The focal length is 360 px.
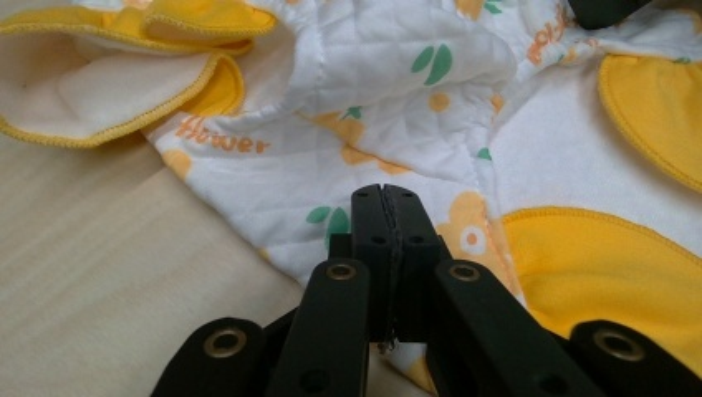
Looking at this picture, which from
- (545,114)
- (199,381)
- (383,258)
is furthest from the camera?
(545,114)

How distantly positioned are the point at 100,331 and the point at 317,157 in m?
0.077

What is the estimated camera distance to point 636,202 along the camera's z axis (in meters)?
0.113

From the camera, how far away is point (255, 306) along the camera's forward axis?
0.105m

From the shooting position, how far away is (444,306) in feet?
0.217

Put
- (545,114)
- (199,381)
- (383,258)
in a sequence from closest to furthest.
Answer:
(199,381) < (383,258) < (545,114)

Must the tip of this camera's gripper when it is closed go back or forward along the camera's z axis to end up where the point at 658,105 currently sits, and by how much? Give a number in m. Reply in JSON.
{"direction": "forward", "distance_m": 0.025}

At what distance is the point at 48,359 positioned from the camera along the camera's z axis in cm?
9.5

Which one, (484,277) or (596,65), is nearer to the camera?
(484,277)

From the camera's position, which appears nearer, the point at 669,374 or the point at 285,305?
the point at 669,374

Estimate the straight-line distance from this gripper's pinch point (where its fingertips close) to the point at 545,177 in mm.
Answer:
54

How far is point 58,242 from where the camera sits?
0.108 metres

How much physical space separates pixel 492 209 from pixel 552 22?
93 mm

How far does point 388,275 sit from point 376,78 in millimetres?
50

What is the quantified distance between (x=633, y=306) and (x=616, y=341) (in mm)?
55

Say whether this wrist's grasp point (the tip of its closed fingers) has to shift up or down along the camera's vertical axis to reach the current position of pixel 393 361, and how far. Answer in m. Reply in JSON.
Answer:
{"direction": "down", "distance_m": 0.030}

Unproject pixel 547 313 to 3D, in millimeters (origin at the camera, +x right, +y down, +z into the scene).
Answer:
(50, 29, 91)

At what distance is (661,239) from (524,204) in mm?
56

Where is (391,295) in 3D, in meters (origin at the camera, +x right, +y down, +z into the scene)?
(0.009, 0.022, 0.080)

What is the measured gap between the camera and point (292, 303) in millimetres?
96

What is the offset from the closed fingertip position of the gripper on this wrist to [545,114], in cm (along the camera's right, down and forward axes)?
(6.2, -3.8, 1.7)

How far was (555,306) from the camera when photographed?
92mm

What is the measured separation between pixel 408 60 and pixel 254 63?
0.049 m

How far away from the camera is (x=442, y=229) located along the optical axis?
0.313 ft

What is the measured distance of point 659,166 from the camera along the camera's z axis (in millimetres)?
124

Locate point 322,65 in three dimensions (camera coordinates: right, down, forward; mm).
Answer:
(-7, -33, 89)
